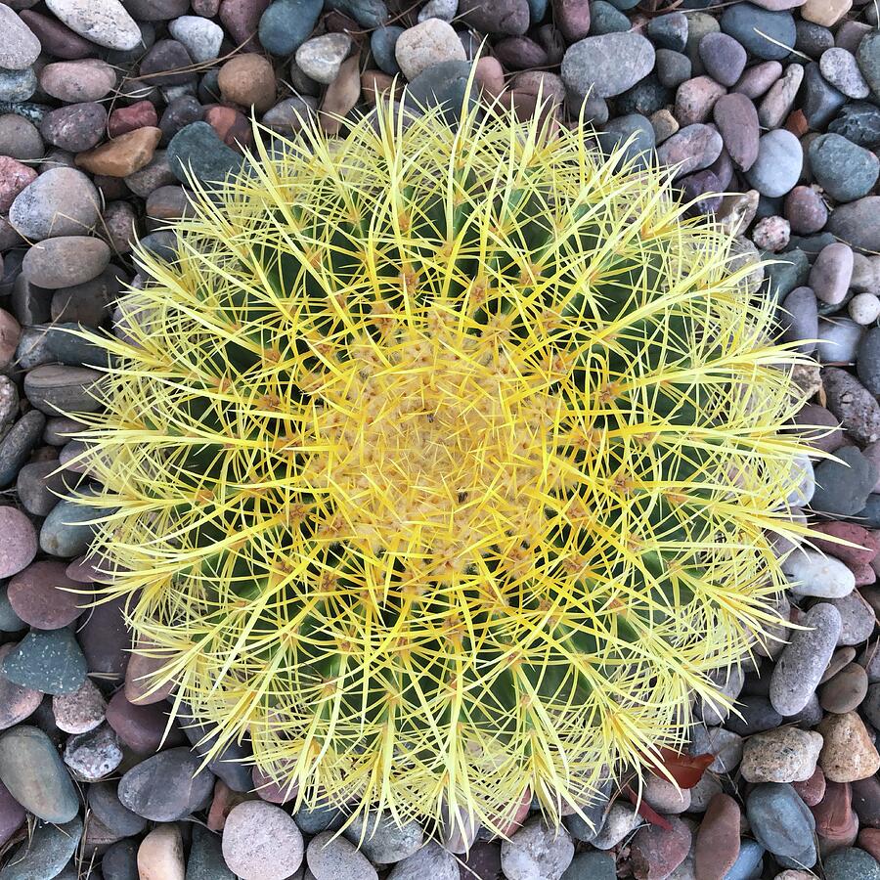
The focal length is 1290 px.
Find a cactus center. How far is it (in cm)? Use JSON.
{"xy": [438, 441], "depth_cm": 53.2}
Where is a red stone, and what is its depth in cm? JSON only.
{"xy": [47, 595], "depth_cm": 70.3}
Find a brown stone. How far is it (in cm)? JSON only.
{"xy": [122, 154], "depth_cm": 73.8}
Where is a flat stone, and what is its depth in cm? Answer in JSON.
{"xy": [805, 660], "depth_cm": 72.7}
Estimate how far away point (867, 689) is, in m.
0.756
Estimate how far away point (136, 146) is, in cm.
73.7
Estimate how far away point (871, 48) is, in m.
0.776
